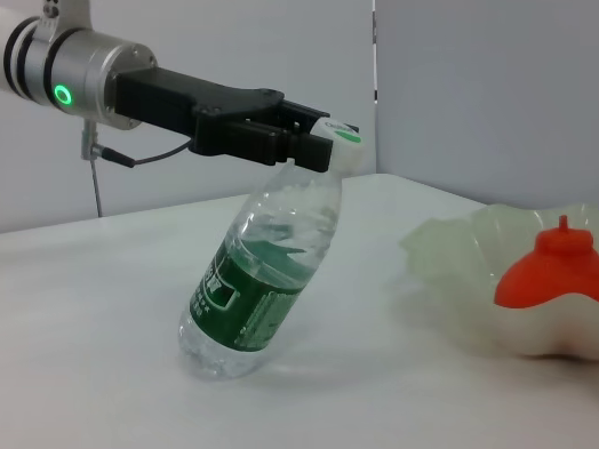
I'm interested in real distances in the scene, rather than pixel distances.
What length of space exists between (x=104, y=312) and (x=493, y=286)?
12.81 inches

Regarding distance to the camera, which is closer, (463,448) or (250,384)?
(463,448)

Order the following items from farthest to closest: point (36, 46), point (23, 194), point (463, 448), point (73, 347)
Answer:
1. point (23, 194)
2. point (73, 347)
3. point (36, 46)
4. point (463, 448)

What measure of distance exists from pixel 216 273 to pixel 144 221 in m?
0.44

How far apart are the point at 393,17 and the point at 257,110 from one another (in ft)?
1.94

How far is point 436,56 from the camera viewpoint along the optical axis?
34.37 inches

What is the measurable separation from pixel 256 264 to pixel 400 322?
0.525ft

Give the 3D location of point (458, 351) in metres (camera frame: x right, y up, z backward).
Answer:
(0.110, -0.088, -0.484)

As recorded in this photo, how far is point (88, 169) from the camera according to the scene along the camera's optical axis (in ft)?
2.88

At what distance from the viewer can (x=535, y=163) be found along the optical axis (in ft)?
2.50

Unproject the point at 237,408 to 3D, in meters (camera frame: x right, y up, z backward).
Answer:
(-0.038, -0.113, -0.428)

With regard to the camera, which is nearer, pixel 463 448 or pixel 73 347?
pixel 463 448

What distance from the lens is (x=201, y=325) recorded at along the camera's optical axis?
454mm

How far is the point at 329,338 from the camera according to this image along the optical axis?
1.686 ft

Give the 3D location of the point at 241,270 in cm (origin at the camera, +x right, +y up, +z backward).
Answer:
(-3.6, -2.8, -42.8)

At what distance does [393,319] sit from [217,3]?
0.52m

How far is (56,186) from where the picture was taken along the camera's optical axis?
0.87m

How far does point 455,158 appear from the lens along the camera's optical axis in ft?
2.89

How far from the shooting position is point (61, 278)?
678 mm

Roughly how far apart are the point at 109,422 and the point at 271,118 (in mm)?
209

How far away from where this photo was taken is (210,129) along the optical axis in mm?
382

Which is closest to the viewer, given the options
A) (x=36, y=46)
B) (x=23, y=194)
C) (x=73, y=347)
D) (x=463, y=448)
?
(x=463, y=448)
